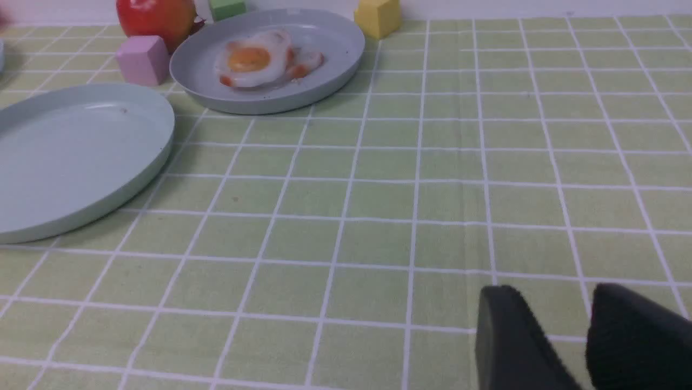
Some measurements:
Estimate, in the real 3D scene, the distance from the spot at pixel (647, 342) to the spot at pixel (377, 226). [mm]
about 237 mm

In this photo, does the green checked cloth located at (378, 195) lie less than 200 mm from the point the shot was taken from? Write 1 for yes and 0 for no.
0

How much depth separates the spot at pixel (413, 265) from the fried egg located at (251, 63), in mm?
about 164 mm

